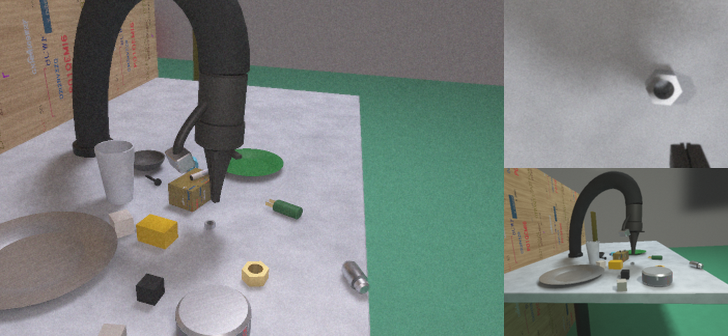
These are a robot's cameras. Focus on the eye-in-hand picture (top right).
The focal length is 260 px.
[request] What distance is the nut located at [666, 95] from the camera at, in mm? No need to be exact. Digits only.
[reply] 132
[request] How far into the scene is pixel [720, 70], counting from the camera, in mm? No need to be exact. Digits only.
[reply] 129
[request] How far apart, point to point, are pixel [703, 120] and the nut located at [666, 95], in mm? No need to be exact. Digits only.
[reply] 28
